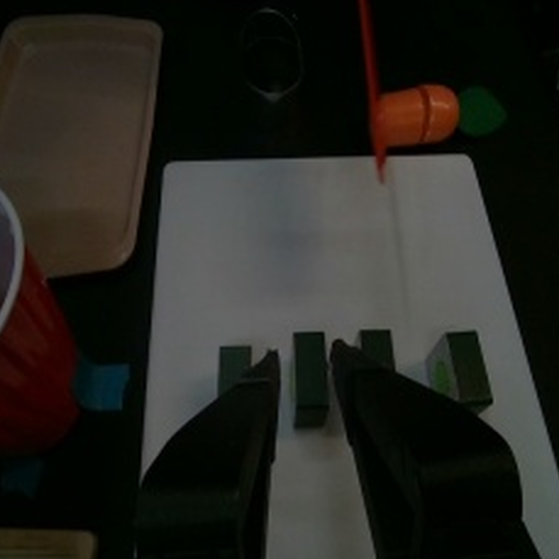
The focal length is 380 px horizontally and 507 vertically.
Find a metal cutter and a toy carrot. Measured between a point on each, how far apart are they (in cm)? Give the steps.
Metal cutter: pixel (274, 50), depth ≈ 34.9 cm
Toy carrot: pixel (418, 111), depth ≈ 29.9 cm
Gap in the image plane ≈ 13.4 cm
Depth gap = 34.9 - 29.9 = 5.0 cm
Distance = sqrt(gap in the image plane^2 + depth gap^2) = sqrt(13.4^2 + 5.0^2) = 14.3 cm
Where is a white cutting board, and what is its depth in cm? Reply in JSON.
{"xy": [279, 233], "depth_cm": 28.3}
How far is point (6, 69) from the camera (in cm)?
32.8
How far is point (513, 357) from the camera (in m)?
0.257
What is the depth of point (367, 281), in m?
0.272
